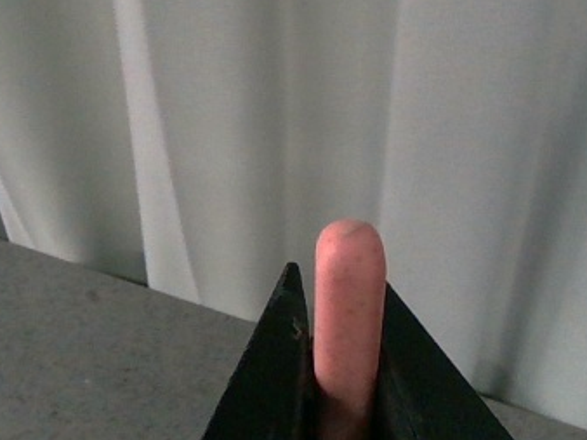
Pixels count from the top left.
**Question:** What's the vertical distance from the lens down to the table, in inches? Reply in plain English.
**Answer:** The camera is at 17.6 inches.

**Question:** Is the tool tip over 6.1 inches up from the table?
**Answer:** Yes

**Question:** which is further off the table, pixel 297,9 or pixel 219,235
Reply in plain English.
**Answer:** It's pixel 297,9.

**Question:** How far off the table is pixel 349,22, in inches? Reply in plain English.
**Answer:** Its height is 10.0 inches.

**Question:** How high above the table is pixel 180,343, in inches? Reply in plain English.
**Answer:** It's 0.0 inches up.

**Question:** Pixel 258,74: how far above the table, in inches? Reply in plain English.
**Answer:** Its height is 8.7 inches.

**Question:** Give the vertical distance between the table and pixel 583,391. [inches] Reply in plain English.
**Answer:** It's 1.1 inches up.

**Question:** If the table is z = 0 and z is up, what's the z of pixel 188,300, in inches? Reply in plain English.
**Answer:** It's 0.0 inches up.

